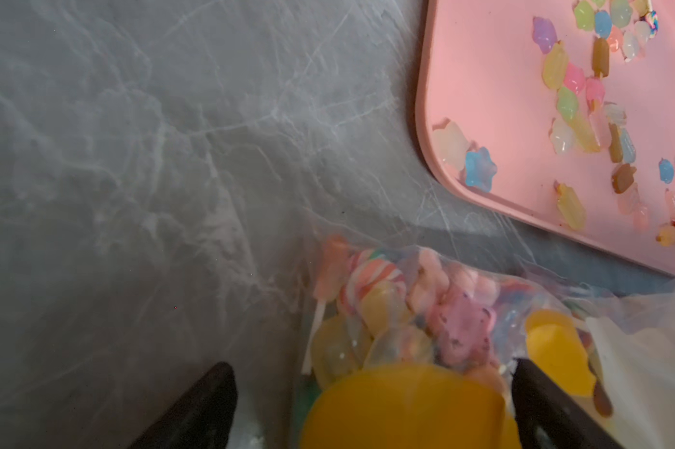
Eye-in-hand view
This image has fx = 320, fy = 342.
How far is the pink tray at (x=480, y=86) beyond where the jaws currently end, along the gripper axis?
About 11.1 centimeters.
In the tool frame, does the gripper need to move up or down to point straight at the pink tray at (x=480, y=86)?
Up.
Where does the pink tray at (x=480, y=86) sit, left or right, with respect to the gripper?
Right.
